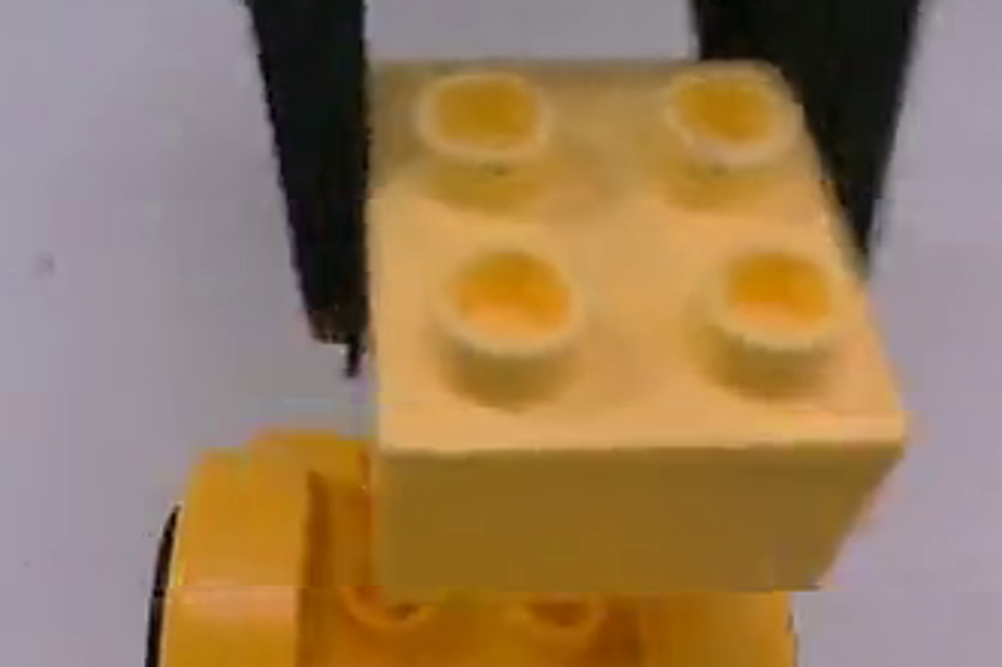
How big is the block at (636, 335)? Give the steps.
Physical size ~ 3.9 cm
Endpoints: (630, 65), (642, 593)
Size in the image = sqrt((642 - 630)**2 + (593 - 65)**2) = 528 px
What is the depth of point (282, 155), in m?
0.080
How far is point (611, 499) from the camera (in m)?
0.073
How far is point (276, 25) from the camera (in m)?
0.077
